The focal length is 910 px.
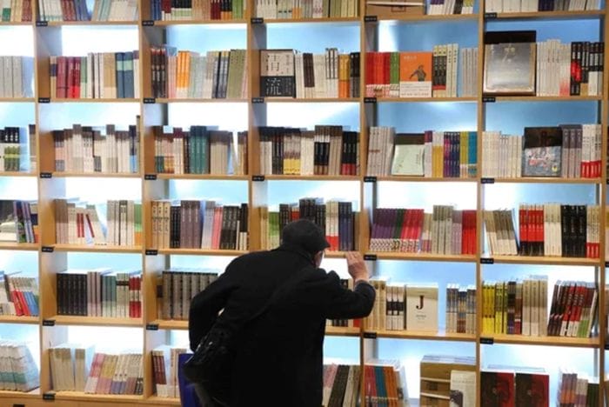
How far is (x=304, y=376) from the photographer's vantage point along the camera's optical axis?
3.85 metres

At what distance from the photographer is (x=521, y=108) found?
17.7 ft

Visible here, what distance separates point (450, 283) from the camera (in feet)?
18.1

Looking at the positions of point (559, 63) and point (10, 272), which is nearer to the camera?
point (559, 63)

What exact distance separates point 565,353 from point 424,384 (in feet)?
2.98

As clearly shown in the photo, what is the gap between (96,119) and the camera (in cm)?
591

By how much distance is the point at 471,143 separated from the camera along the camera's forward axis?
509cm

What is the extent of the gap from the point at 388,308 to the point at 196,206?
1.30 meters

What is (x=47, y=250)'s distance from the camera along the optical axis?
5.57 m

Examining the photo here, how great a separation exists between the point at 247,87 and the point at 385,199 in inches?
43.7

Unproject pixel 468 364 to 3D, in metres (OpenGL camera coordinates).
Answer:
(0.93, -0.92, -5.16)

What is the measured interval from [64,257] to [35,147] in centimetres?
76

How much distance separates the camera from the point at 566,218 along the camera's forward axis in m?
5.01

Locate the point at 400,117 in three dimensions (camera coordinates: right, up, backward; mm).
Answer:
(589, 525, -5547)

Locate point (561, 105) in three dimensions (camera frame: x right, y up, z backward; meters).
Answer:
(1.51, 0.57, -5.32)

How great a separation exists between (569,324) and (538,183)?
0.85 m

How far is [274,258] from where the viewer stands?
3.87 m

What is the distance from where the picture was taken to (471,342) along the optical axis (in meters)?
5.29

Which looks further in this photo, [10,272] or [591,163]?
[10,272]

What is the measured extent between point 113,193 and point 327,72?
1690mm
